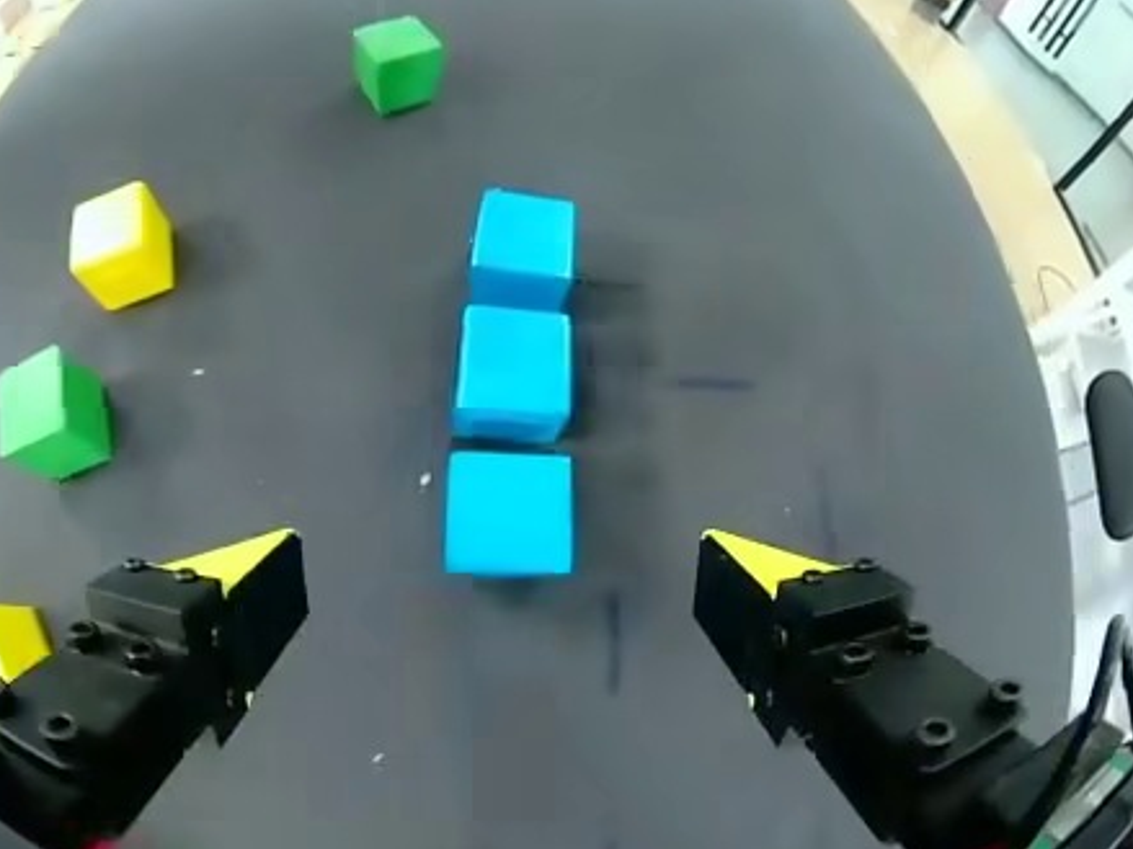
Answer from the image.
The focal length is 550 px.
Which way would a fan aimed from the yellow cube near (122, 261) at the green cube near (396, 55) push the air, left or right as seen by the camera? Right
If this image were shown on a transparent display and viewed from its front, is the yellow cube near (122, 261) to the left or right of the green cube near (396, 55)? Left
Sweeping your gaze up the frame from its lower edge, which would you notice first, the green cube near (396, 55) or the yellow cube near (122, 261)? The yellow cube
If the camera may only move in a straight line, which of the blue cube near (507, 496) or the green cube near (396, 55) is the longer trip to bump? The green cube
